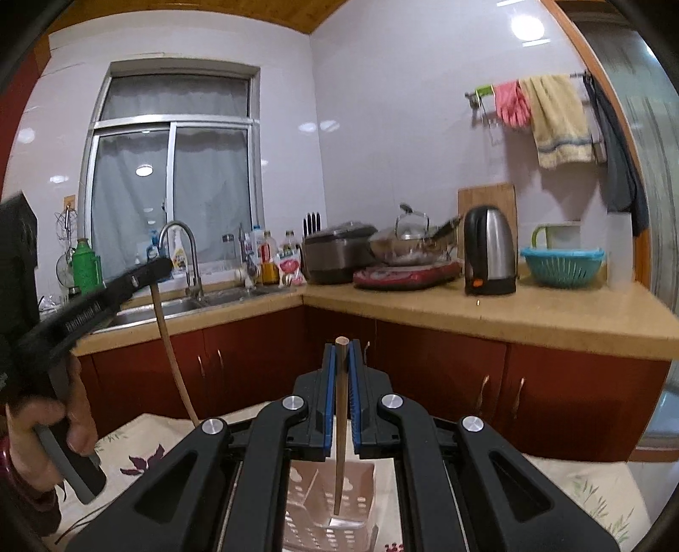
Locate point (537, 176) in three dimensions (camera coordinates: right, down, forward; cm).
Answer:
(71.9, -40.2, 68.8)

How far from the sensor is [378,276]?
0.815 m

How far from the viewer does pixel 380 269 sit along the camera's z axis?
0.862 meters

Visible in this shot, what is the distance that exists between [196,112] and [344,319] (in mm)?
1665

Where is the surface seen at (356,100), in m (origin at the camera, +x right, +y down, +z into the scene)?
(0.091, -1.122, 1.287)

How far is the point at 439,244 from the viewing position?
80.4 cm

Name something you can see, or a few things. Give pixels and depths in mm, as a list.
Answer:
- perforated holder [327,510]: 192 mm

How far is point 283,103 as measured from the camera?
1425 mm

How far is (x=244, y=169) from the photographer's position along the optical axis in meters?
1.513

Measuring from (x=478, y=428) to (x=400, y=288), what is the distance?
0.718 m

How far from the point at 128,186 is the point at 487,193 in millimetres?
1853

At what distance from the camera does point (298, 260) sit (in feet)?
4.025

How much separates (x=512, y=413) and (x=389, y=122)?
4.432 feet

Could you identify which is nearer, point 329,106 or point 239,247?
point 239,247

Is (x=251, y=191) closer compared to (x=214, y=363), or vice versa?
(x=214, y=363)

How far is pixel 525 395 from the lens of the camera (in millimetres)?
382

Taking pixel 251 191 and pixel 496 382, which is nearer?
pixel 496 382

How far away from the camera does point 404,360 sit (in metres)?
0.617
